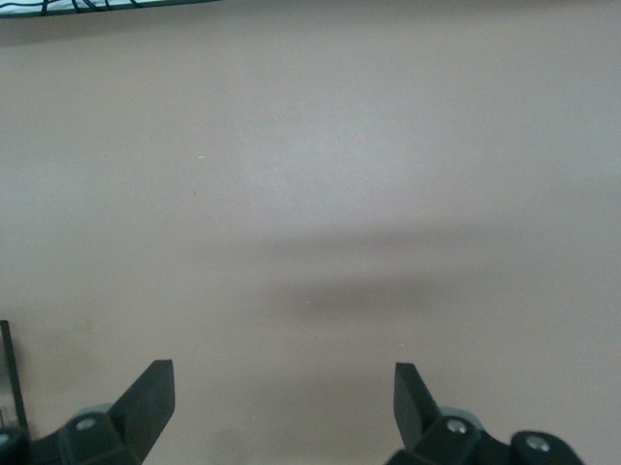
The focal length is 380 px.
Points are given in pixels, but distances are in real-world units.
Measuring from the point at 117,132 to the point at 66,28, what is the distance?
161 millimetres

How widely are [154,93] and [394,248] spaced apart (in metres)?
0.41

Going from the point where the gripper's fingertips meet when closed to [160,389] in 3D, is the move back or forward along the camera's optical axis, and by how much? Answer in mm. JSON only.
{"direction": "back", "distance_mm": 27}

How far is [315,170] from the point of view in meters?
0.53

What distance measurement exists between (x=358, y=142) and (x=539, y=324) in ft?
1.21

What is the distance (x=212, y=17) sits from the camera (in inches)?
20.41

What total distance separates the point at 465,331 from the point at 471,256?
0.367 feet

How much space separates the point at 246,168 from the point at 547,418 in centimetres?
57.6

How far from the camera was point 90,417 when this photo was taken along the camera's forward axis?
114mm

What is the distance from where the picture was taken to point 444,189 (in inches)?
20.63

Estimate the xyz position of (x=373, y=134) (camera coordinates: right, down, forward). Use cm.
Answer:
(8.4, -13.9, 52.2)

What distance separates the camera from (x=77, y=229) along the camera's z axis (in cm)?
56.5

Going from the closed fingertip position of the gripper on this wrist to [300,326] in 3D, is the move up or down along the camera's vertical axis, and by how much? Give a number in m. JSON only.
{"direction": "down", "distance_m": 0.079}

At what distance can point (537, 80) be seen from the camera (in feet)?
1.64

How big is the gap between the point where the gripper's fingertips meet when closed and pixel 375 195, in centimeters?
39.8

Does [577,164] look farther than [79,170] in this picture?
No

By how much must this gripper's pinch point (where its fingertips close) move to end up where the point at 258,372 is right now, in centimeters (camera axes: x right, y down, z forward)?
(-7.2, 15.2, 40.8)

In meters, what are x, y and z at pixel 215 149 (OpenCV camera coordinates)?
(-0.139, -0.121, 0.539)

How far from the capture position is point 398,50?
0.51 m

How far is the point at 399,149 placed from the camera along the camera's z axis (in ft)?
1.71

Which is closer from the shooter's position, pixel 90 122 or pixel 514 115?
pixel 514 115

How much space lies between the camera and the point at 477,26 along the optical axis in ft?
1.63

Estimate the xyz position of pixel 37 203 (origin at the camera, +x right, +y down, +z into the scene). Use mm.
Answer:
(-418, -46, 564)

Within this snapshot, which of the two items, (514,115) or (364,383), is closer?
(514,115)

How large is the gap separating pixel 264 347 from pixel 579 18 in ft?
2.05
